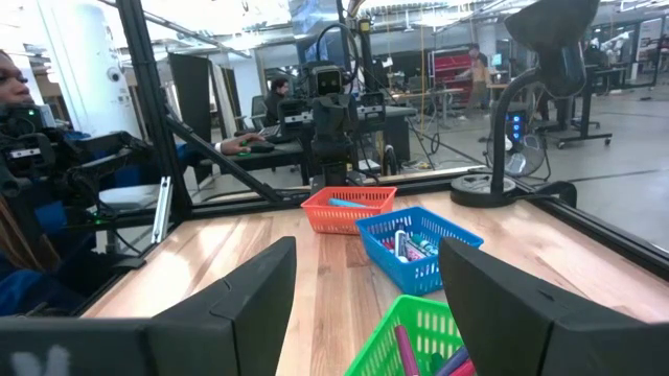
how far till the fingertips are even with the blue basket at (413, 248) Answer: 31.0 centimeters
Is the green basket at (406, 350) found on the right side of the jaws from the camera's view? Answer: yes
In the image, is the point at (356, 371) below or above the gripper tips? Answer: below
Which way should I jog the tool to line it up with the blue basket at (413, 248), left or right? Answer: right
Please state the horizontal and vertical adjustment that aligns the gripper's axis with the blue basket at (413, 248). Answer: right by 9.1 centimeters, down by 18.1 centimeters
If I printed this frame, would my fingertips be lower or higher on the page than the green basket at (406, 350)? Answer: higher
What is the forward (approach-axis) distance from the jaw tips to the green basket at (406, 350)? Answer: 10.7 centimeters
